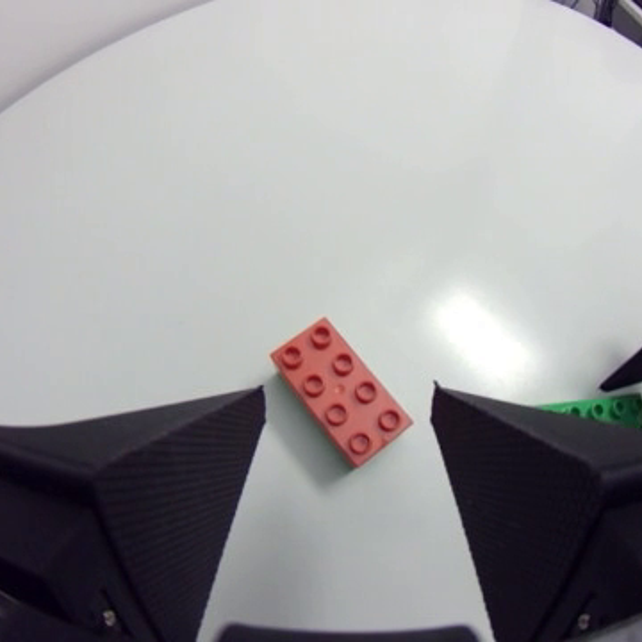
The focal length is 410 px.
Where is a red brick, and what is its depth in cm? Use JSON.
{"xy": [341, 391], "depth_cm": 17.2}
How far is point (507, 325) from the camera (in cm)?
21.8
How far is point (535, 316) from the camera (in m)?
0.221
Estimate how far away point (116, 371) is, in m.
0.194
